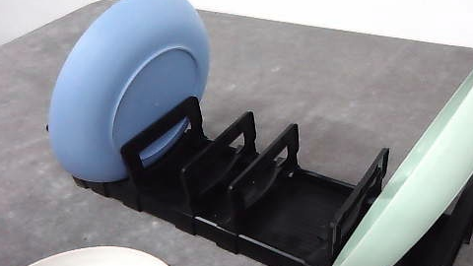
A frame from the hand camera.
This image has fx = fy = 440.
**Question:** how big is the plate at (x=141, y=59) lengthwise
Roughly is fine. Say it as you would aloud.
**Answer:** Seven inches

